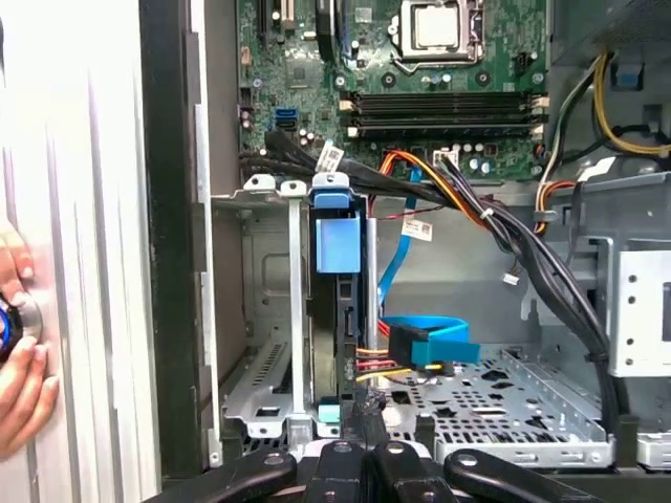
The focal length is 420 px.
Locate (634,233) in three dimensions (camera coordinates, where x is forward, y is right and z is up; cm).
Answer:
(23.1, 16.9, 1.4)

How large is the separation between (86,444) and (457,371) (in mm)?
339

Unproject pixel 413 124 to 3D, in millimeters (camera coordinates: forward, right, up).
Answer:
(326, 62, 105)

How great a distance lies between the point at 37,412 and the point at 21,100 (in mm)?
272

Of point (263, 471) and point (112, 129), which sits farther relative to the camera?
point (112, 129)

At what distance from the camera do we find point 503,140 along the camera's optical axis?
0.332 metres

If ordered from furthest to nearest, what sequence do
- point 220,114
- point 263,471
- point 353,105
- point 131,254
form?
point 131,254 → point 353,105 → point 220,114 → point 263,471

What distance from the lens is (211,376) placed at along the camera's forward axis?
0.651 ft

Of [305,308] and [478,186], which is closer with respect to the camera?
[305,308]

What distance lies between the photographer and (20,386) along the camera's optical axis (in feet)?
1.139

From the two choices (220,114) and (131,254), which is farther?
(131,254)

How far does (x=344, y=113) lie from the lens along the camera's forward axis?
32.7 centimetres

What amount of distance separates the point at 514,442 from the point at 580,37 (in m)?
0.281

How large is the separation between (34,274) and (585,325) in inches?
17.00

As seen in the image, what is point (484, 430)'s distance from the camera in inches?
9.06

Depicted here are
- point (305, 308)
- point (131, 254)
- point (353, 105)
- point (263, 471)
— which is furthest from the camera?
point (131, 254)

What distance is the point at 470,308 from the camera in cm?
36.1

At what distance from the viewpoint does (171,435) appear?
192mm

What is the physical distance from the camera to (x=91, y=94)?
35.3 cm

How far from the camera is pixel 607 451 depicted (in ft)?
0.635

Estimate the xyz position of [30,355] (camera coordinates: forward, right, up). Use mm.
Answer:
(354, -261, -85)

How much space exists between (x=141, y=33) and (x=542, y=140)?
294mm

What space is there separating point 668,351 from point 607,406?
4.5 centimetres
